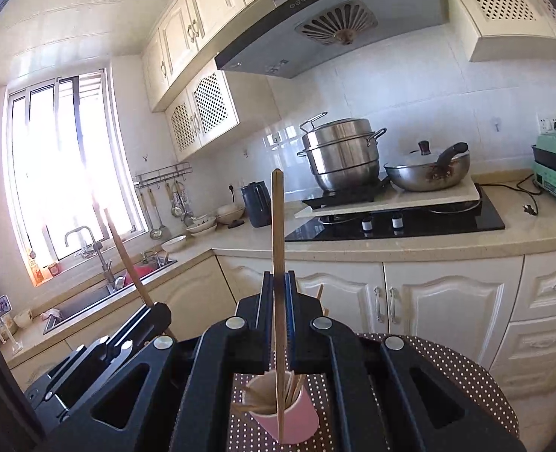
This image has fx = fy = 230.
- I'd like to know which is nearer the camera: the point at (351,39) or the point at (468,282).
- the point at (468,282)
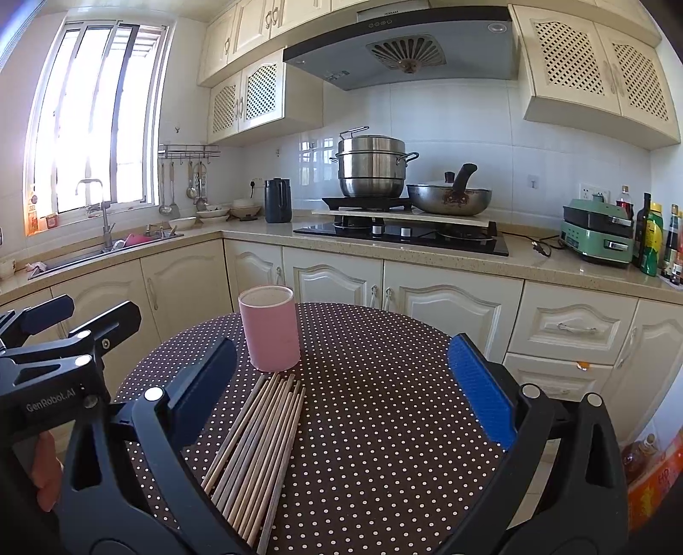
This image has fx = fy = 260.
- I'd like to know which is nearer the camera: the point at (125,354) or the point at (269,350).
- the point at (269,350)
